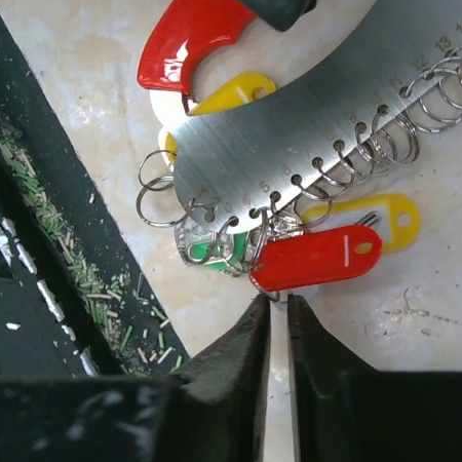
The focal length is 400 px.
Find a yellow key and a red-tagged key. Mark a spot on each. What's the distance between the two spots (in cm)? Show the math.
Yellow key: pixel (397, 227), depth ≈ 15.5 cm
Red-tagged key: pixel (340, 254), depth ≈ 13.6 cm
Gap in the image plane ≈ 2.6 cm
Depth gap = 15.5 − 13.6 = 1.9 cm
Straight-line distance = √(gap in the image plane² + depth gap²) = √(2.6² + 1.9²) = 3.2 cm
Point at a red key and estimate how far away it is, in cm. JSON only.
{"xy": [196, 25], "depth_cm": 14.7}
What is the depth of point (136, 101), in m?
0.162
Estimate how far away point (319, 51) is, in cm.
15.1
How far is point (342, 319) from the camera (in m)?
0.163
